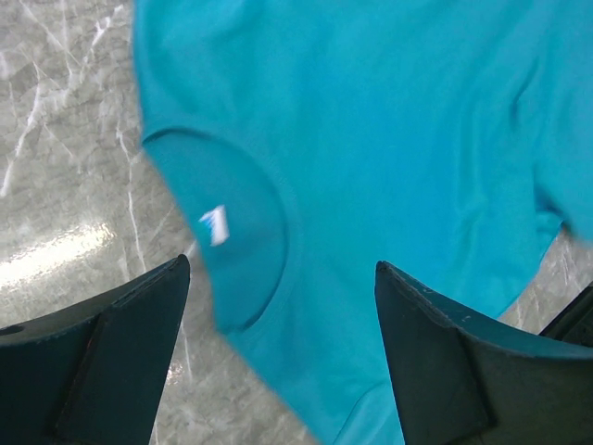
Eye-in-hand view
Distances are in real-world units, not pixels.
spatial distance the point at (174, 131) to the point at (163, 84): 4 cm
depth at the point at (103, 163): 27 cm
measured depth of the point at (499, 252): 41 cm
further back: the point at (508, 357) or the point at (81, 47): the point at (81, 47)
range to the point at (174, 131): 28 cm
